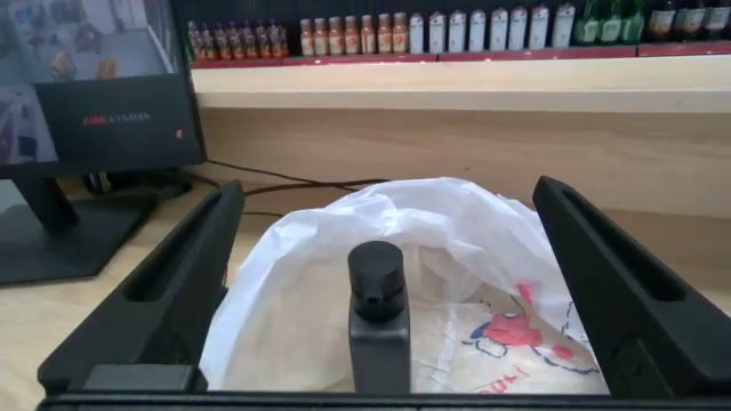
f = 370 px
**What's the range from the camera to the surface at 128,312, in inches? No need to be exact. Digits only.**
3

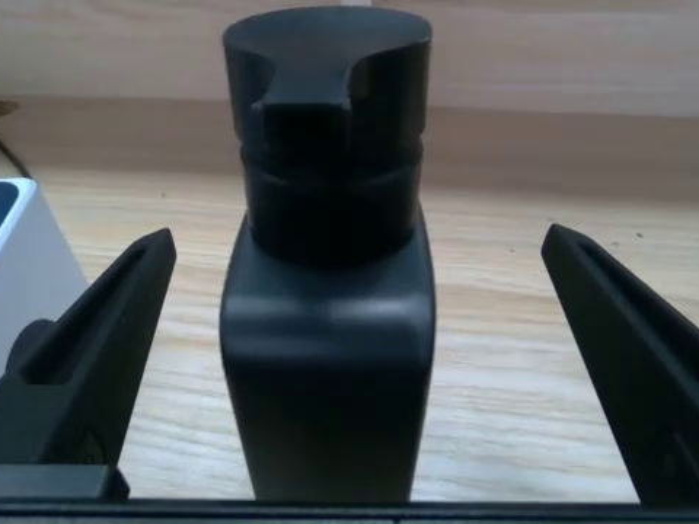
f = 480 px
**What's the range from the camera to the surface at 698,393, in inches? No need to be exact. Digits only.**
3

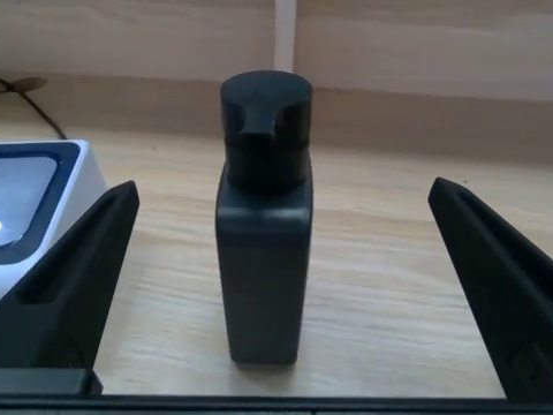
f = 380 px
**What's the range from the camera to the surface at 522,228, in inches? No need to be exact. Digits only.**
11

